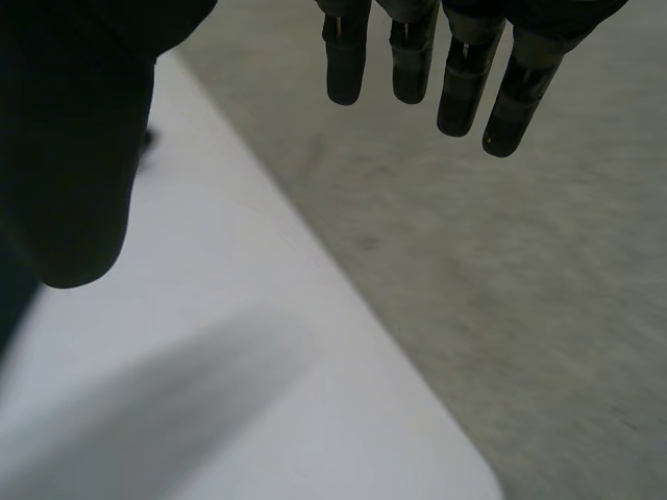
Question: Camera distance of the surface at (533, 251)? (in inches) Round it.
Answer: approx. 23 inches

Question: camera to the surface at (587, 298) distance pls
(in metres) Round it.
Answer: approx. 0.56 metres

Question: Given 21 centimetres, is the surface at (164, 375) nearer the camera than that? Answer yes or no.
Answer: no

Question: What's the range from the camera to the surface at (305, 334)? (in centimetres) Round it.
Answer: approx. 52 centimetres

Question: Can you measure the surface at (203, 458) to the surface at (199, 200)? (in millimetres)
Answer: approx. 323 millimetres

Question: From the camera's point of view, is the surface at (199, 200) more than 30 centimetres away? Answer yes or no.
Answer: yes

